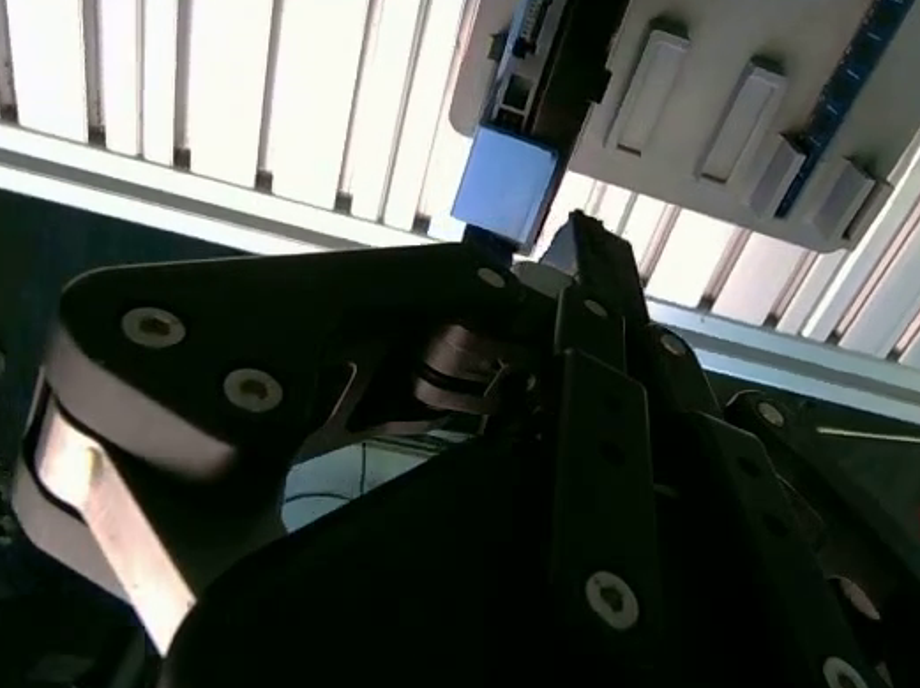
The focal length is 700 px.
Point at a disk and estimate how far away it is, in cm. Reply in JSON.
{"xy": [507, 184], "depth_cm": 17.7}
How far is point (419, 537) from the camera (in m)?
0.07
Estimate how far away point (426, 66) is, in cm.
31.6
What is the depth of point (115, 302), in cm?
7.9
